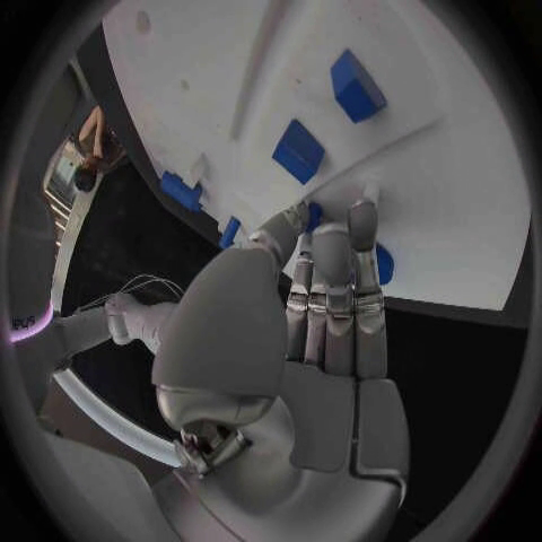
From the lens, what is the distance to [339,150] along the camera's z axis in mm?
64

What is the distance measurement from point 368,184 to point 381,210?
0.021 metres

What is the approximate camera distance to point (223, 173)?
0.148 meters

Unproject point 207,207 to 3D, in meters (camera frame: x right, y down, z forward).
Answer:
(-0.124, -0.097, 0.264)

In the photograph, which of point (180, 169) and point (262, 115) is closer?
point (262, 115)

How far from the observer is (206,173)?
0.534ft

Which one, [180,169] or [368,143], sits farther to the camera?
[180,169]

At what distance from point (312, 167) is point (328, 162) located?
0.060 feet

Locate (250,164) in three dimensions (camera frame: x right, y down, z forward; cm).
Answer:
(-2.0, -7.2, 11.6)

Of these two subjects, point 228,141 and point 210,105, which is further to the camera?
point 228,141

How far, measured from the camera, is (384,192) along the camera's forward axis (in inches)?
2.93

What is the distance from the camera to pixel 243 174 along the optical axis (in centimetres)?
13.4

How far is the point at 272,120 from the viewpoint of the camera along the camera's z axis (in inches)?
2.74

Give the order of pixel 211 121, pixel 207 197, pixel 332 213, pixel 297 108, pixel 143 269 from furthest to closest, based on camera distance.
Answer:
pixel 143 269
pixel 207 197
pixel 332 213
pixel 211 121
pixel 297 108

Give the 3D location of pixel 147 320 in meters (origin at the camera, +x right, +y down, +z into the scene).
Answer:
(-0.285, 0.087, 0.272)

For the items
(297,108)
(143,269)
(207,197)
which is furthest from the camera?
(143,269)

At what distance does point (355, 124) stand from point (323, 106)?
1.5 cm

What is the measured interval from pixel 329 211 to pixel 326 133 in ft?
0.210

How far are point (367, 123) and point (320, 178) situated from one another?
44mm

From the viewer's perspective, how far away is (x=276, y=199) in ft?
0.463

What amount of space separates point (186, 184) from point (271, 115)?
0.556 feet

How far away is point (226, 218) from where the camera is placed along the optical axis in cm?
26.2

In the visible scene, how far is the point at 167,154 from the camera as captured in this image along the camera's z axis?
0.424 ft
